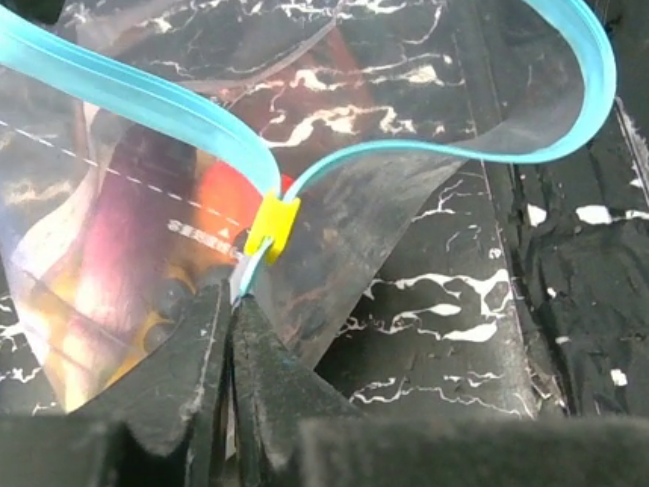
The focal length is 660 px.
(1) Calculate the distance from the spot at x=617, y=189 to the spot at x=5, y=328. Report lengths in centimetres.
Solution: Around 36.6 centimetres
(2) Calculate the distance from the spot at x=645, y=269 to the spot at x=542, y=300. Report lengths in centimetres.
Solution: Around 5.3 centimetres
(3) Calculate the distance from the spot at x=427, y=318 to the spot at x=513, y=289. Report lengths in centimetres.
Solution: Around 4.8 centimetres
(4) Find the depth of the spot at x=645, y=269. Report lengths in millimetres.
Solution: Around 354 millimetres
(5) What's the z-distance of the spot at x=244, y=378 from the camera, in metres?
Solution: Around 0.094 metres
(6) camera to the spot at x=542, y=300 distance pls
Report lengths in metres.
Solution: Around 0.355 metres
